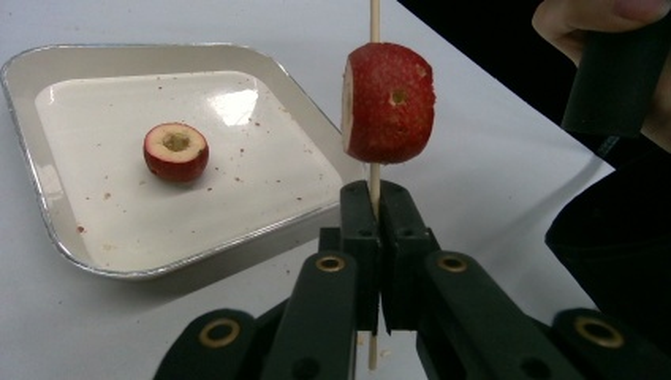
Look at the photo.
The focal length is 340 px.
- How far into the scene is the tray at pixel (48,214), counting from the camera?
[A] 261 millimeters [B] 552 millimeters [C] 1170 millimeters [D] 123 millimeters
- [D]
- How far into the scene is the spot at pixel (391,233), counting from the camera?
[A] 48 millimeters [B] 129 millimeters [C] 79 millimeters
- [C]
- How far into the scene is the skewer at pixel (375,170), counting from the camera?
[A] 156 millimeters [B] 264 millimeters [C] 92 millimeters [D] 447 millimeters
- [C]
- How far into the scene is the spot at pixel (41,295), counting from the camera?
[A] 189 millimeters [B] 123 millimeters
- [B]
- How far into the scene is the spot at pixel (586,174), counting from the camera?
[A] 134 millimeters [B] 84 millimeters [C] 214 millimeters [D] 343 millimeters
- [D]
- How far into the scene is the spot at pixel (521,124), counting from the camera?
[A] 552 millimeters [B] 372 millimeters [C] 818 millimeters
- [B]
